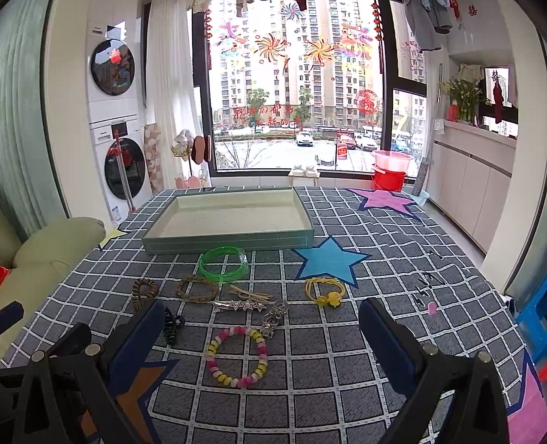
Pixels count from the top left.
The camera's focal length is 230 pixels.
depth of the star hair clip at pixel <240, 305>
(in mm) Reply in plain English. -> The depth of the star hair clip at pixel <240, 305> is 257 millimetres.
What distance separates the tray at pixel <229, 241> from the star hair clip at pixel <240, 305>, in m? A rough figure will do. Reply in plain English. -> From the tray at pixel <229, 241> to the star hair clip at pixel <240, 305> it is 0.12 metres.
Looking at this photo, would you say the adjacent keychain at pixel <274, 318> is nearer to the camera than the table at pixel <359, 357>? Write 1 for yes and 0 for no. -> 0
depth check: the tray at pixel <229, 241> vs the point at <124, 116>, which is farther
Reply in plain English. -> From the camera's viewpoint, the farther of the tray at pixel <229, 241> and the point at <124, 116> is the point at <124, 116>.
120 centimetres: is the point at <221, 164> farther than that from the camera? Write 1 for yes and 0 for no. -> 1
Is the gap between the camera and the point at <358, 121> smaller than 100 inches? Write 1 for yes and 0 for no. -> 1
